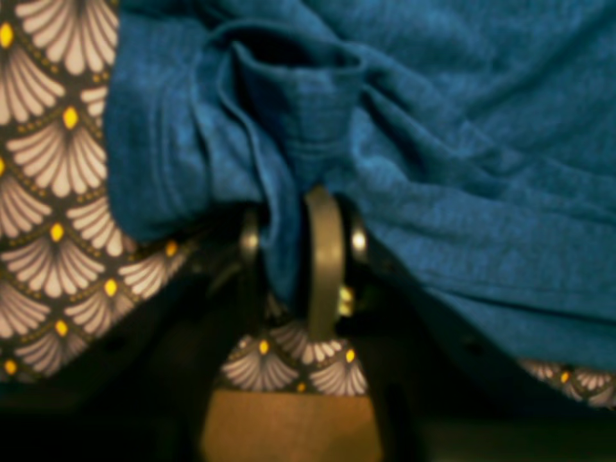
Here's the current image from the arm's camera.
(1) What distance is the point at [283, 190] from the camera at? Report lengths in cm.
Solution: about 10.2 centimeters
(2) please estimate depth for the point at [301, 53]
Report lengths in cm.
Solution: about 10.2 centimeters
(3) I want to know how far the point at [480, 166] is from the point at [373, 175]. Report lengths in cm.
Solution: about 4.2 centimeters
(4) Need depth of the point at [480, 166] from the camera. Report lengths in cm.
Solution: about 12.7 centimeters
(5) What's the as-the-crow-flies distance from the point at [301, 53] to the point at [379, 144]? Report lengths in cm.
Solution: about 3.9 centimeters
